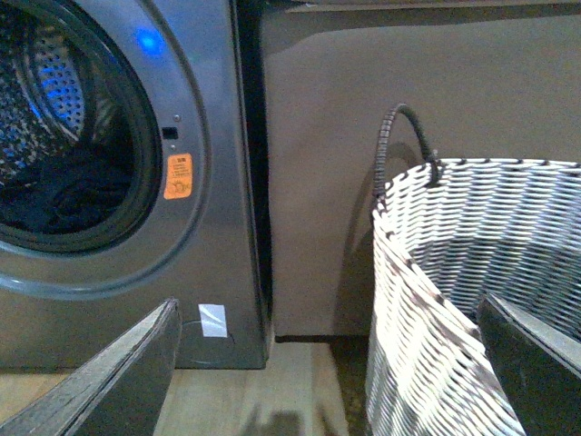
Question: How far across, left or right, is the woven grey-and-white basket @ [472, 273] from the jaws (centimetres)?
Answer: That's 22.6 cm right.

Question: How much more forward travel do the fingers need to be level with the woven grey-and-white basket @ [472, 273] (centimetres)?
Answer: 29.4 cm from the fingertips.

